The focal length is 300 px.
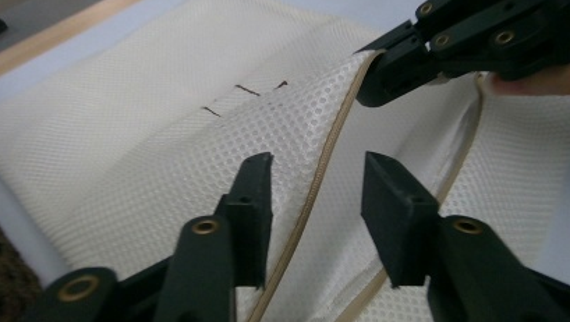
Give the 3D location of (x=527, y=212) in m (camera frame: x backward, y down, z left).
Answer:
(-0.168, 0.029, -0.137)

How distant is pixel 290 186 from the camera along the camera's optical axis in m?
0.114

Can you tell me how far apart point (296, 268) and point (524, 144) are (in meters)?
0.161

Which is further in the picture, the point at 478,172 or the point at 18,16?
the point at 18,16

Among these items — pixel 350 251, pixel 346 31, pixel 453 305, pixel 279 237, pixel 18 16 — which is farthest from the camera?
pixel 18 16

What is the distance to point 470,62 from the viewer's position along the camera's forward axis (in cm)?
11.9

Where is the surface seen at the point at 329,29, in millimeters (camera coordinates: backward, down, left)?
(-286, -124, -42)

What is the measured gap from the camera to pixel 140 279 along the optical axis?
0.213ft

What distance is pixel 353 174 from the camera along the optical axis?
0.627 feet

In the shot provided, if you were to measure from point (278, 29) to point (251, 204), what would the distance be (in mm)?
262

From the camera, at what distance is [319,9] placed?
1.022 ft

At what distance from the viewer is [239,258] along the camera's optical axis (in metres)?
0.076

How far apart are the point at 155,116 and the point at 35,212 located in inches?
3.99

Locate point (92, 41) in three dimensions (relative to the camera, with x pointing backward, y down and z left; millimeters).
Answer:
(-320, -127, 204)

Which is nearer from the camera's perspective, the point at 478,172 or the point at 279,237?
the point at 279,237

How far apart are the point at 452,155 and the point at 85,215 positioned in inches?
9.12

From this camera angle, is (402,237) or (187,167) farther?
(187,167)

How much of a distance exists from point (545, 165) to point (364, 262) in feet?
0.422

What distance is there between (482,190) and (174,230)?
178 millimetres

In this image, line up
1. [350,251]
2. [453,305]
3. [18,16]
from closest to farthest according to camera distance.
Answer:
[453,305]
[350,251]
[18,16]

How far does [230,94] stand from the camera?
0.806ft

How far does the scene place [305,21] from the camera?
30.0 cm

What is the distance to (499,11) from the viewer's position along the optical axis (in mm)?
111
